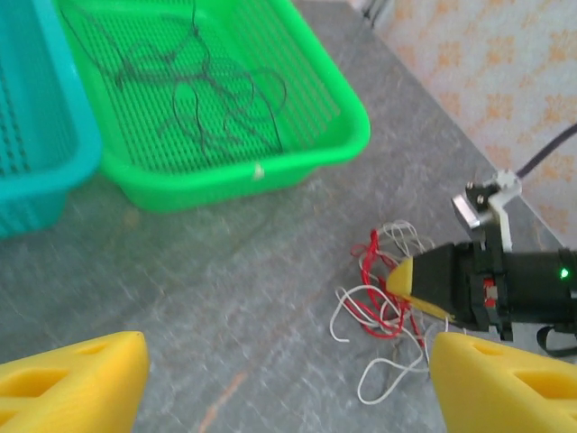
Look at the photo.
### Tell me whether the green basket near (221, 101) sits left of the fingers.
Yes.

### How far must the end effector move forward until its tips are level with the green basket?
Approximately 37.2 cm.

